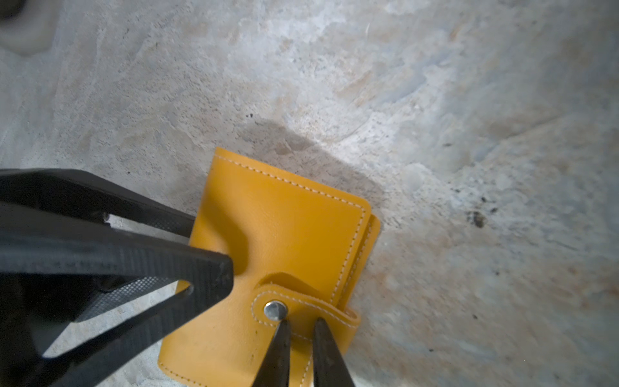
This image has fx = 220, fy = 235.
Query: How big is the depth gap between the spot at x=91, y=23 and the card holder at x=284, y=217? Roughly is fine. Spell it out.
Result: nine centimetres
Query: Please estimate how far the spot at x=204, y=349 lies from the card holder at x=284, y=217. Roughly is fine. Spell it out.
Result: seven centimetres
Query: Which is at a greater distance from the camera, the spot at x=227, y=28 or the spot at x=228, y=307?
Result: the spot at x=227, y=28
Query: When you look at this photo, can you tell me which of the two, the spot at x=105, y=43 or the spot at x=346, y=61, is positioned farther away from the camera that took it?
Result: the spot at x=105, y=43
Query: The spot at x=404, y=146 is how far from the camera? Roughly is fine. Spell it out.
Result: ten centimetres
